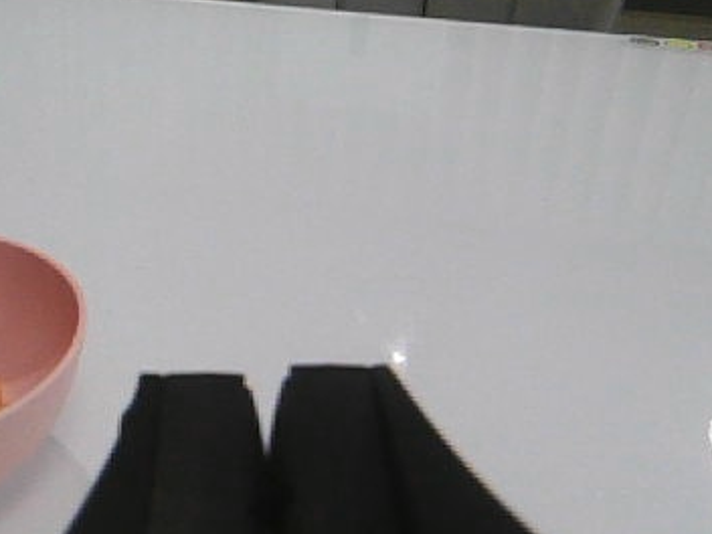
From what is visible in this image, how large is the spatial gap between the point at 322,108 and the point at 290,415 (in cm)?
59.6

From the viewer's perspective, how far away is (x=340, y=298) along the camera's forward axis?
483mm

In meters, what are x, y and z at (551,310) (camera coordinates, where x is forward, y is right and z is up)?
(0.494, 0.092, -0.020)

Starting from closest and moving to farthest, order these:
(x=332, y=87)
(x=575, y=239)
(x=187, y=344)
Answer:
(x=187, y=344) < (x=575, y=239) < (x=332, y=87)

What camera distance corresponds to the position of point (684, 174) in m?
0.647

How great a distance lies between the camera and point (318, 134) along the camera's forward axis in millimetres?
648

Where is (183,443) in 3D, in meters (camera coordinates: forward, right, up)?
(0.100, -0.017, -0.018)

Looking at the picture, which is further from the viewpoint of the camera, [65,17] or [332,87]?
[65,17]

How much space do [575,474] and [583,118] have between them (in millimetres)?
371

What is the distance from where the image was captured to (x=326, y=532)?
0.300ft

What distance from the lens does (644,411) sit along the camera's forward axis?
43.6cm

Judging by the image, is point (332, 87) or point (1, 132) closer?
point (1, 132)

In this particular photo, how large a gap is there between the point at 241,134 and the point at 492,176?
16.0cm

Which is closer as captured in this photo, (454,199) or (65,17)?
(454,199)

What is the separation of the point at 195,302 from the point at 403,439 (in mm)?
374

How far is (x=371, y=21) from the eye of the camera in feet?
2.852

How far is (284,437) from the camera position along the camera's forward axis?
0.104m

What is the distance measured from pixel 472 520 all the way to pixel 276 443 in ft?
0.078

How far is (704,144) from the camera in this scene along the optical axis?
69.2cm

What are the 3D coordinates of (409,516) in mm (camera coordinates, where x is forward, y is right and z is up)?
(91, 4, -22)

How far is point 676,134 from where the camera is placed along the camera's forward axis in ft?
2.303

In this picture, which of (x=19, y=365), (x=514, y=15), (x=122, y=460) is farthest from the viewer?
(x=514, y=15)

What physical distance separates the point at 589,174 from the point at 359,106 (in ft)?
0.535
